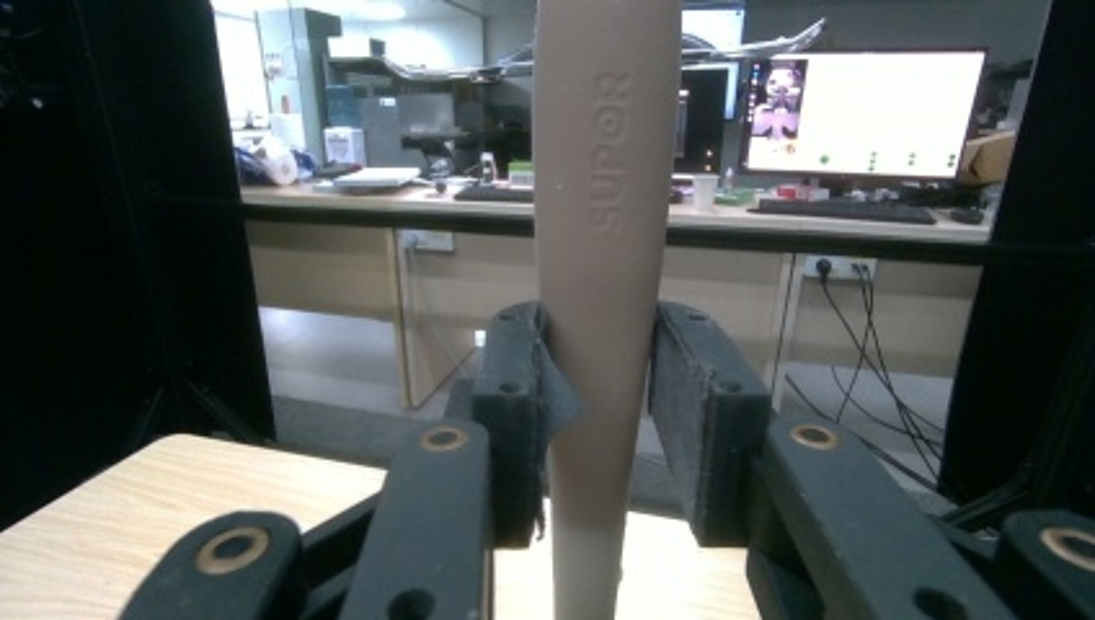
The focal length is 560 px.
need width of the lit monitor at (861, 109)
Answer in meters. Just about 0.336 m.
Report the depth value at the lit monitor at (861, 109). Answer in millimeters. The camera is 1607 mm from the lit monitor at (861, 109).
